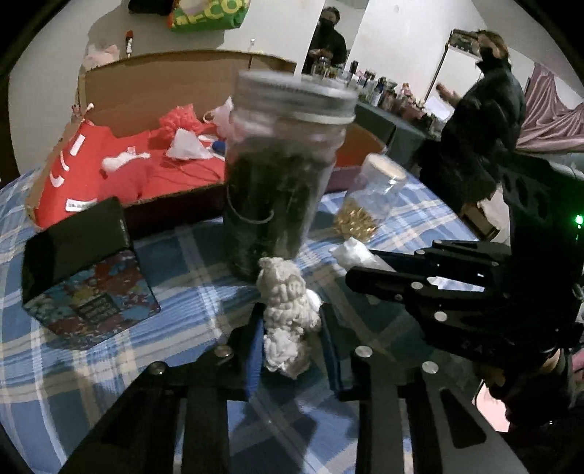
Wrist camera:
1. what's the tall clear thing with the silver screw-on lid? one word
Jar
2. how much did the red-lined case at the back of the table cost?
Can't tell what it cost from the photo.
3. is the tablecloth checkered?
Yes, it has a blue and white checkered pattern.
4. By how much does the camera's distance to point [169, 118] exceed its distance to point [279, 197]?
11.6 cm
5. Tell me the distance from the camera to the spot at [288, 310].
10.5 cm
